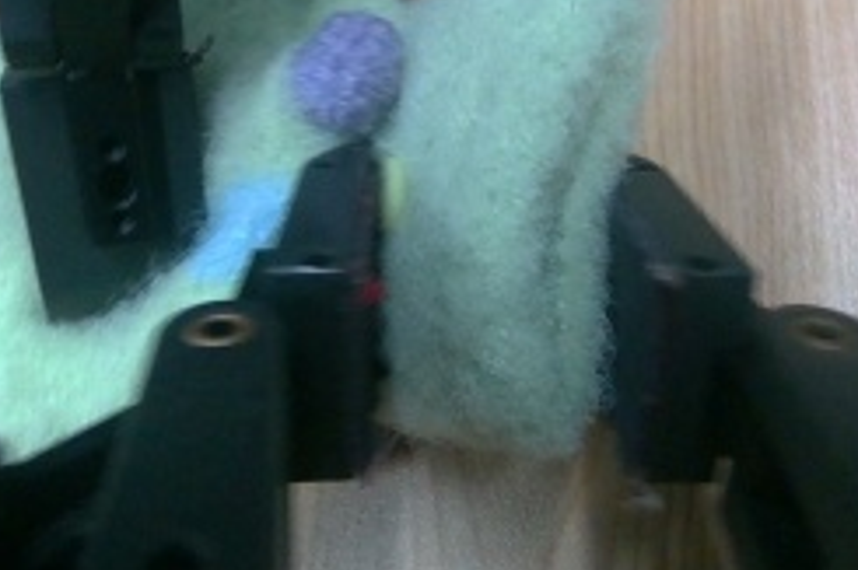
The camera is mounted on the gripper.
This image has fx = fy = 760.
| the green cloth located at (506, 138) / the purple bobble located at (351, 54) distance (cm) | 3 |
